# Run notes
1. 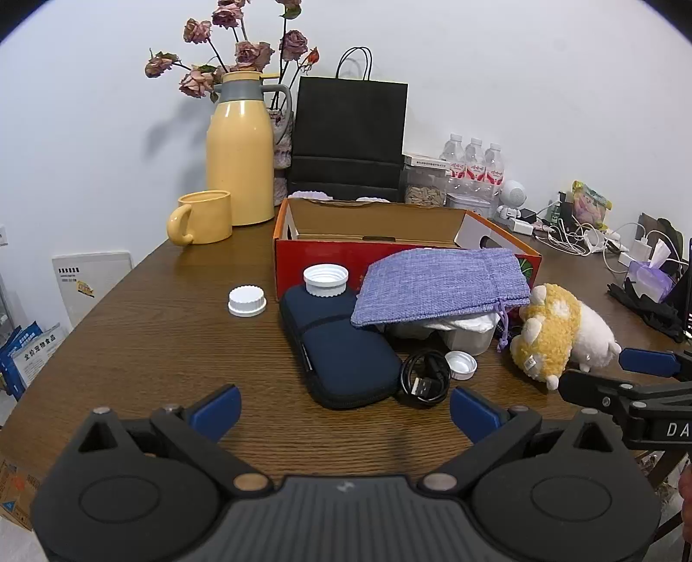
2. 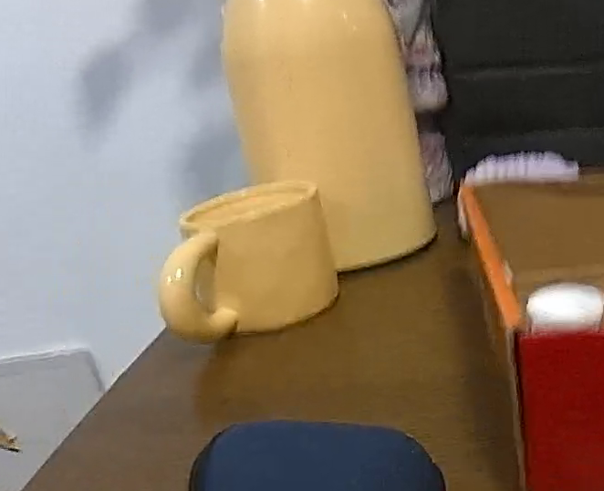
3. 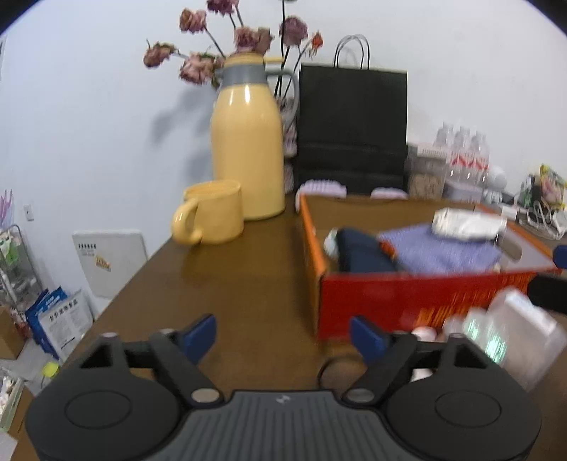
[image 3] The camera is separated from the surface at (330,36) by 51.1 centimetres.
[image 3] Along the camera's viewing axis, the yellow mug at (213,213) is 38.0 centimetres out.
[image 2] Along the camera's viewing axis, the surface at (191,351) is 42.9 centimetres out.
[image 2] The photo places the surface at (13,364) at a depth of 99.7 centimetres.
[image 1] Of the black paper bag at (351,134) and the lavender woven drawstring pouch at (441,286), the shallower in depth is the lavender woven drawstring pouch.
